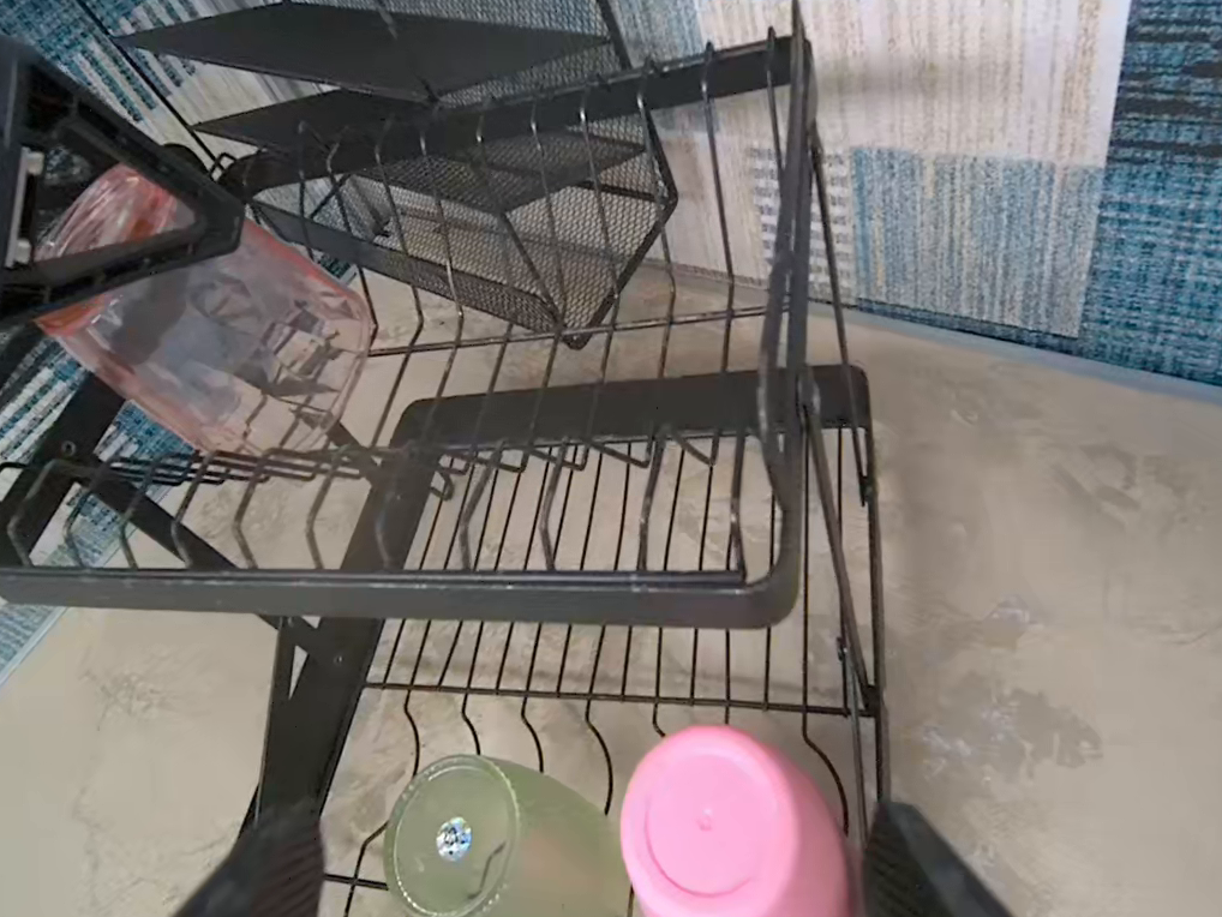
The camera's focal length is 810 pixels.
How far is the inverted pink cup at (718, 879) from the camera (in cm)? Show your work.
True span ≈ 6.7 cm
Endpoints: (642, 913), (839, 827)
Apparent span = √((839 - 642)² + (913 - 827)²) = 215 px
Distance from the camera = focal length · true span / apparent span = 810 · 6.7 / 215 = 25.2 cm
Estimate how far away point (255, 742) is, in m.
0.49
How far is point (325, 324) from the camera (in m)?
0.31
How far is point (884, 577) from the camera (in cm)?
41.7
